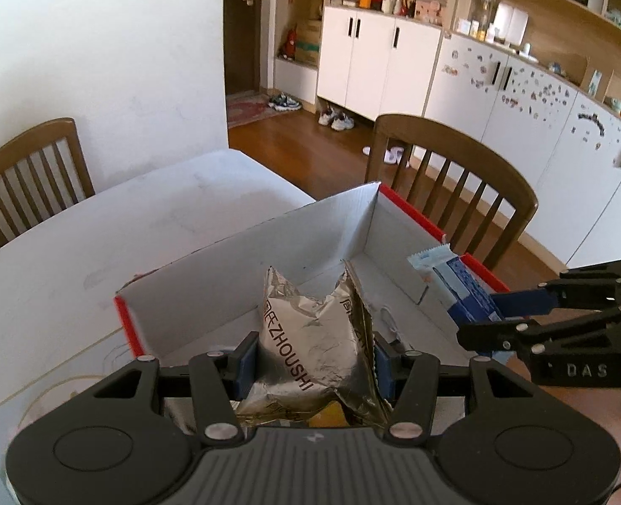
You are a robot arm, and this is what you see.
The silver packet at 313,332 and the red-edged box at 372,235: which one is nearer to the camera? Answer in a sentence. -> The silver packet sits closer.
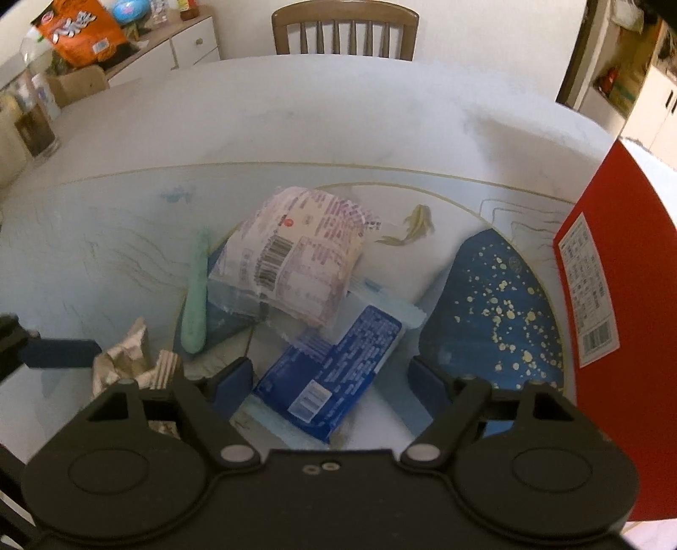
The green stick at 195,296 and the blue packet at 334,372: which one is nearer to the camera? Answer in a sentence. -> The blue packet sits closer.
